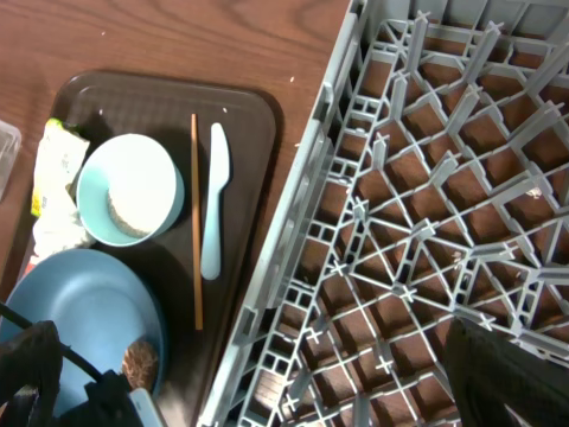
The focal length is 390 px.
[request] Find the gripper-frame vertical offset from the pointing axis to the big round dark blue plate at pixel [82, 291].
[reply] Down by 0.192 meters.
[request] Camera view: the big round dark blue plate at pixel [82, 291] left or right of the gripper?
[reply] Left.
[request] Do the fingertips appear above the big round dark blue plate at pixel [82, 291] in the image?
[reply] No.
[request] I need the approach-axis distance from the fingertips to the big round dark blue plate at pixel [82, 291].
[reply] 0.285 meters.
